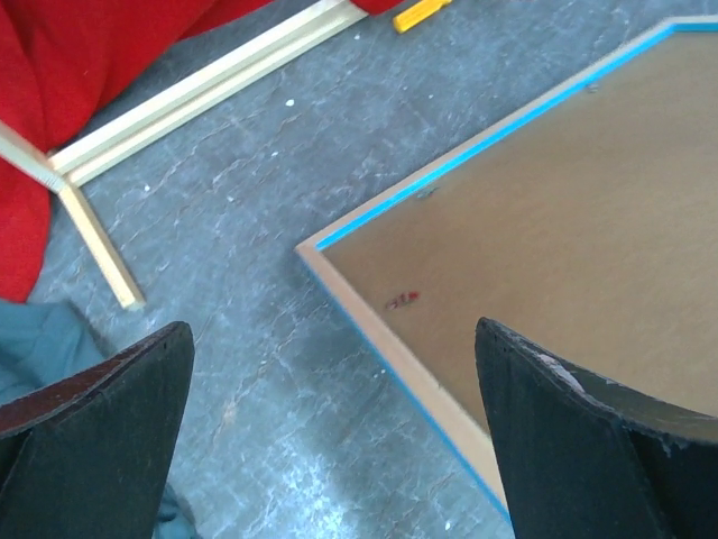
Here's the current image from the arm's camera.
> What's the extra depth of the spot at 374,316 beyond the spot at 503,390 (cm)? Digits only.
18.1
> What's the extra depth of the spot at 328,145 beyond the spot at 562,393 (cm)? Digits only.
36.6
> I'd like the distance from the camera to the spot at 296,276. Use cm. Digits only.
43.1
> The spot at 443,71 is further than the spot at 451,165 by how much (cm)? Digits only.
6.4
